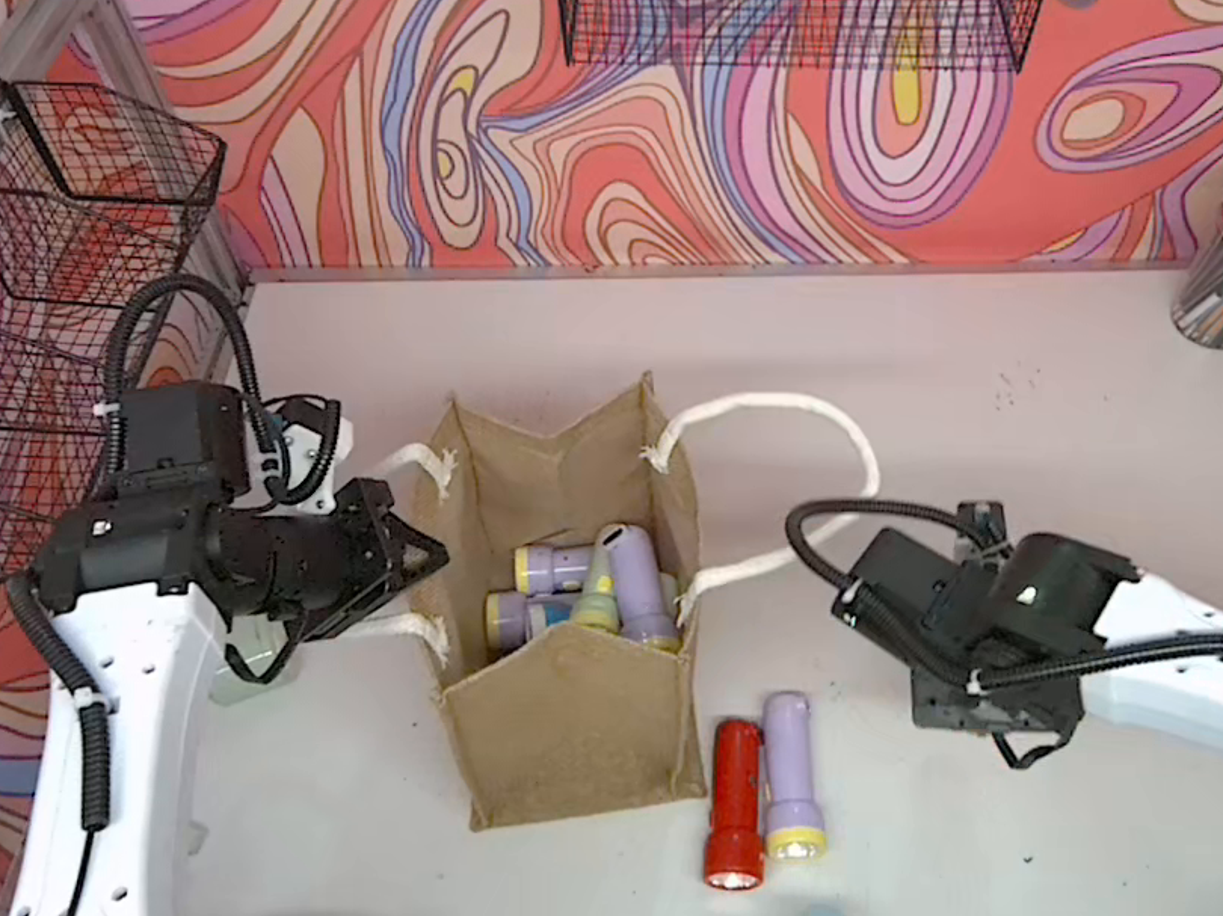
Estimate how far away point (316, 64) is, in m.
1.065
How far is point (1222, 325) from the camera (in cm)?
113.8
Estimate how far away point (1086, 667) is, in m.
0.521
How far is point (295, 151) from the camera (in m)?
1.133
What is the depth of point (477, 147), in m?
1.140
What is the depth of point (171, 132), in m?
0.855
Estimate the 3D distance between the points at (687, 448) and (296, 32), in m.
0.579
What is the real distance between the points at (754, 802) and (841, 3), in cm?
70.3
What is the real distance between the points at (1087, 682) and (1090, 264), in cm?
82.2
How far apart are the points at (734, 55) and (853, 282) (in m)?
0.307
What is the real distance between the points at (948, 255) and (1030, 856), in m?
0.650
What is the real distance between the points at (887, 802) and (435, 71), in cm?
77.7
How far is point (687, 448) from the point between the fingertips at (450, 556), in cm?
18.0
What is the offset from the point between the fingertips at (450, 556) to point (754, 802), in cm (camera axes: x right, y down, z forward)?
21.1, 20.2, 8.8
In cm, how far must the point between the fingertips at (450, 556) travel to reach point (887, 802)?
39.9
